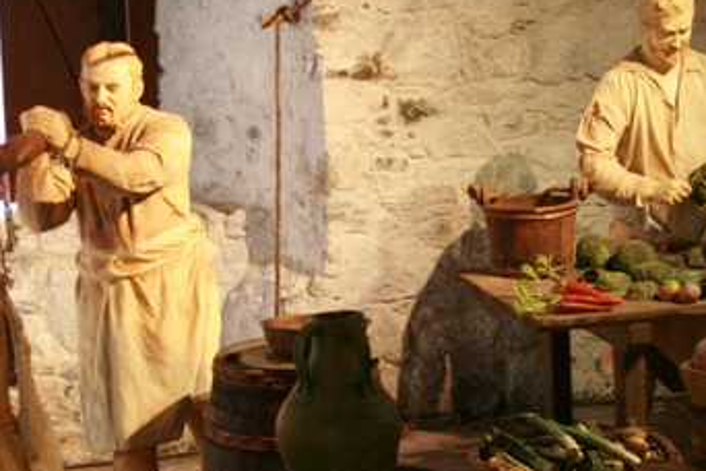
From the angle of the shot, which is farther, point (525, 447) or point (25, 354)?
point (525, 447)

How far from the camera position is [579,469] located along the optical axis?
5.48 meters

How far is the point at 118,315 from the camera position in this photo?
5.84 m

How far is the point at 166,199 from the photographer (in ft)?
19.2

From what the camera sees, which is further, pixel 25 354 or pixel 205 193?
pixel 205 193

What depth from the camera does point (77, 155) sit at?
5.62m

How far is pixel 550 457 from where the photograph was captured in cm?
552

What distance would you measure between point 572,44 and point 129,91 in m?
2.78

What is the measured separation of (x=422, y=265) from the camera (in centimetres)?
790

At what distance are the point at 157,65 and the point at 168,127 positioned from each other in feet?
8.16

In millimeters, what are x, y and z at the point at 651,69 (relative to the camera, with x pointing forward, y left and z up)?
(6987, -1276, 712)

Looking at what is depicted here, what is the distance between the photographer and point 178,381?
5936 millimetres

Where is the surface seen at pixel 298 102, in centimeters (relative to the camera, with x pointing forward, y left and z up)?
(776, 25, 62)

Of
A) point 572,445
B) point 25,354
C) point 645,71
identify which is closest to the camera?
point 25,354

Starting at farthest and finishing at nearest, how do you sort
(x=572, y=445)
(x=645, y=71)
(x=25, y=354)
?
(x=645, y=71) > (x=572, y=445) > (x=25, y=354)

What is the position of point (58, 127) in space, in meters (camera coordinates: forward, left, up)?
(5.45, 0.95, 0.35)

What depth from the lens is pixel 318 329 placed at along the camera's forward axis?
170 inches

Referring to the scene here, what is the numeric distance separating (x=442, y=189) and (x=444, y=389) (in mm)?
985

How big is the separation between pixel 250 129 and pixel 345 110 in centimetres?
53

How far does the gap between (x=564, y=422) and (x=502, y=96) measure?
6.63 ft

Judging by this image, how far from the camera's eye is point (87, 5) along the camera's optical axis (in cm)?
828

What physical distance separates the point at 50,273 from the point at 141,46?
4.24 feet
